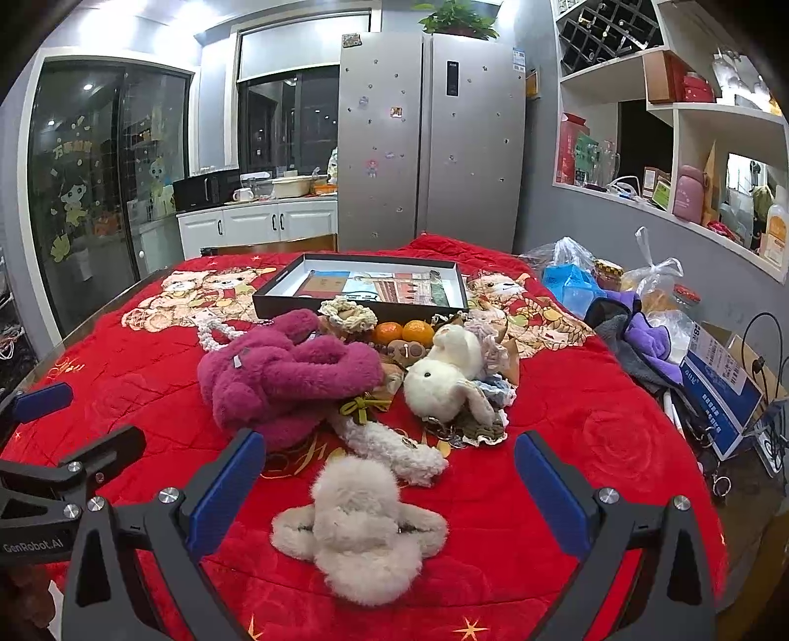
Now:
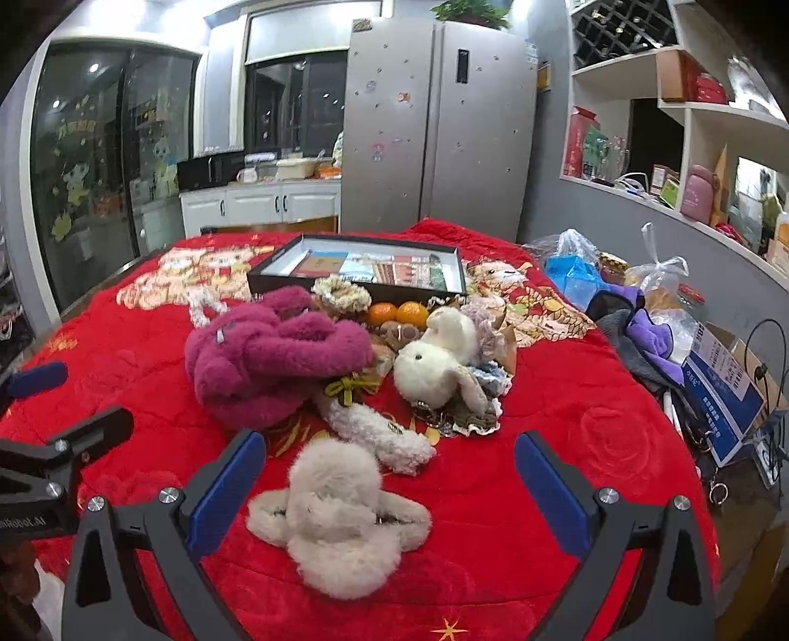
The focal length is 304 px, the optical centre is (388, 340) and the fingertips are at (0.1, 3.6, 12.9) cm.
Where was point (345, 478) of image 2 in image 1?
[367, 493]
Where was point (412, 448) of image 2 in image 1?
[426, 461]
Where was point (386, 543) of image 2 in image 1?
[408, 550]
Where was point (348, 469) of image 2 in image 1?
[367, 484]
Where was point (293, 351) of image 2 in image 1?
[309, 375]
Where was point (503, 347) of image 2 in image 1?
[507, 360]
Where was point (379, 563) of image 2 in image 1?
[403, 570]
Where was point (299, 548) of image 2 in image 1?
[326, 560]
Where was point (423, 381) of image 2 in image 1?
[433, 397]
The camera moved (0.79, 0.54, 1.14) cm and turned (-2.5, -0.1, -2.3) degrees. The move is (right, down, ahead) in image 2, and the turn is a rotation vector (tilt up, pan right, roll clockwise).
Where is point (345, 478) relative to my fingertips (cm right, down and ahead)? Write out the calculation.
Same point in image 1: (367, 493)
Lens distortion: too large to triangulate
Depth ≈ 14.6 cm
Right of the camera ≈ -2.2 cm
Down from the camera ≈ 7.2 cm
From the fingertips = (right, down, depth) - fingertips = (-2.2, 7.2, 14.6) - (0.1, 3.6, 12.9) = (-2.3, 3.6, 1.7) cm
Between the fingers? no
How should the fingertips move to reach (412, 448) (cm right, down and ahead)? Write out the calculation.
Same point in image 1: (426, 461)
Lens distortion: small
With the camera's turn undone = (426, 461) rotated by (2.5, 0.1, 2.3) degrees = (421, 447)
Disparity in x = 421 - 412 = 9 px, too small to triangulate
Depth ≈ 19.6 cm
Right of the camera ≈ 1.6 cm
Down from the camera ≈ 7.3 cm
From the fingertips = (right, down, depth) - fingertips = (1.6, 7.3, 19.6) - (0.1, 3.6, 12.9) = (1.5, 3.7, 6.7) cm
Between the fingers? no
